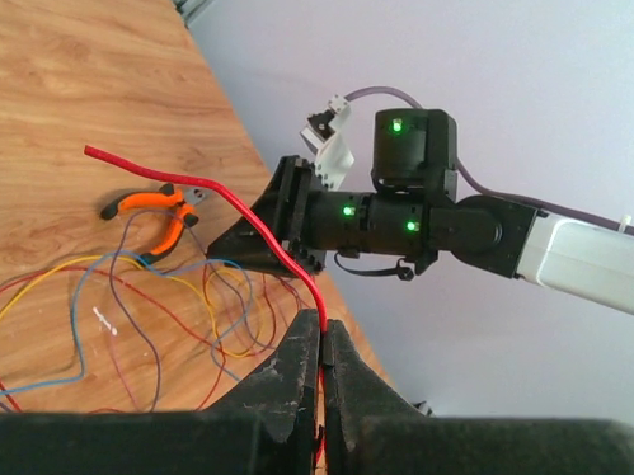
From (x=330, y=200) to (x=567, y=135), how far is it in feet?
1.217

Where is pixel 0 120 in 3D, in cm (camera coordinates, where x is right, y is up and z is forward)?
(-24.5, 9.1, 38.8)

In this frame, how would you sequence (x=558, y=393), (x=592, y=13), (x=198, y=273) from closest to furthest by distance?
(x=198, y=273), (x=592, y=13), (x=558, y=393)

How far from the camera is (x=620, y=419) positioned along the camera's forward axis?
2.169 feet

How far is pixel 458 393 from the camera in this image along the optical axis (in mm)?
747

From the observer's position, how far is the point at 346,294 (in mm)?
789

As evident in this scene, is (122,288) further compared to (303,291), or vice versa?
(303,291)

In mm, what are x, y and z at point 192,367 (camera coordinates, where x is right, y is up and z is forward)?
(-106, -111, 417)

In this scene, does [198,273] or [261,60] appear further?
[261,60]

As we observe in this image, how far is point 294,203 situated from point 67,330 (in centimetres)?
21.4

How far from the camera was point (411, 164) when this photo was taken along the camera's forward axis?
16.14 inches

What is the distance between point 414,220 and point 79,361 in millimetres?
275

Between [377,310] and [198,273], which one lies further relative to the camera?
[377,310]

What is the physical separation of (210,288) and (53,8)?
0.325m

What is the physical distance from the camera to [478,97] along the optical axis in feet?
2.197

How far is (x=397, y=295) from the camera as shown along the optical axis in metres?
0.758

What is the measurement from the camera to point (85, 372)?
0.337 m

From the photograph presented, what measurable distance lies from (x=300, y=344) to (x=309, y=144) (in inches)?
15.98

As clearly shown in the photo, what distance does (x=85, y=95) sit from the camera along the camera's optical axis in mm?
483

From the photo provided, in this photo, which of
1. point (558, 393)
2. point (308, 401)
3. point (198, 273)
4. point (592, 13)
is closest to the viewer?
point (308, 401)

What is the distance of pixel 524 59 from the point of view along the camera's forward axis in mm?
641

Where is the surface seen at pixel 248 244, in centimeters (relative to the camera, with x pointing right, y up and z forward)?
(-6.3, -0.7, 46.1)

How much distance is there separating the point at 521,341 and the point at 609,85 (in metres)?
0.352
